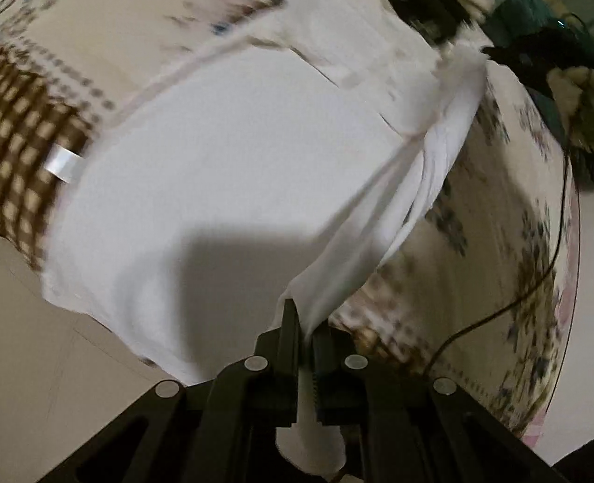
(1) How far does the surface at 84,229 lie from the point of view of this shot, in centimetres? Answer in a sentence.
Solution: In this image, the depth of the surface at 84,229 is roughly 18.5 cm.
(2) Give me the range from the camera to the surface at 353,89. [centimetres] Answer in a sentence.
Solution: The surface at 353,89 has a depth from the camera of 28.9 cm.
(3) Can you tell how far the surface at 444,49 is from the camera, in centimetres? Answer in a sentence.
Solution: The surface at 444,49 is at a depth of 39.1 cm.
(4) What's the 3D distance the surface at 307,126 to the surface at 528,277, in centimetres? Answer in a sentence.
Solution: A straight line from the surface at 307,126 to the surface at 528,277 would be 48.1 cm long.
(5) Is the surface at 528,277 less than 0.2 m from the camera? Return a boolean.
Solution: False
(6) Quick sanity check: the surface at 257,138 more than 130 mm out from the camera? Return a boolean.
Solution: True
